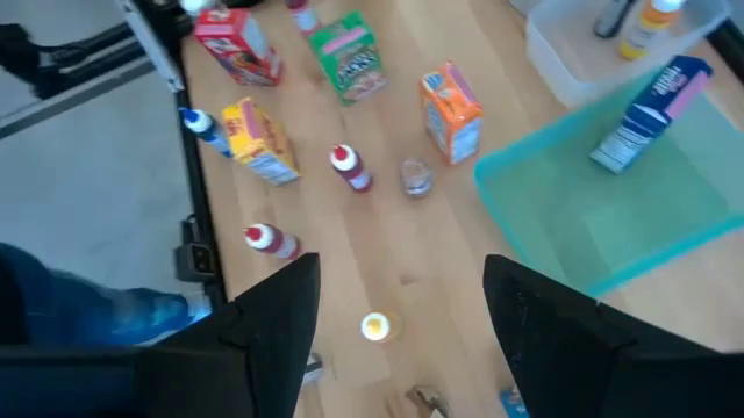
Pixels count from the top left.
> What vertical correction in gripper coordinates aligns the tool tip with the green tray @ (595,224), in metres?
down: 0.123
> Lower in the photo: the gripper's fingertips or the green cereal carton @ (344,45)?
the gripper's fingertips
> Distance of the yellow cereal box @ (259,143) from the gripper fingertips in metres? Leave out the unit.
0.370
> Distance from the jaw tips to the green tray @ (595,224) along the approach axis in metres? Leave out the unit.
0.320
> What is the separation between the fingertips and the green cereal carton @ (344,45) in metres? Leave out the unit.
0.407
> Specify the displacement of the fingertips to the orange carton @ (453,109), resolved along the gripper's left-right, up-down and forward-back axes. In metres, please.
right: 0.076, up: 0.012, forward: 0.310
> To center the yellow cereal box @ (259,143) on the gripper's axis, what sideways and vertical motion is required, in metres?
left: 0.140, down: 0.030
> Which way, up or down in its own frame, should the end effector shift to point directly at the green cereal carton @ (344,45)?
up
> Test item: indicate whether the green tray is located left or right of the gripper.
right
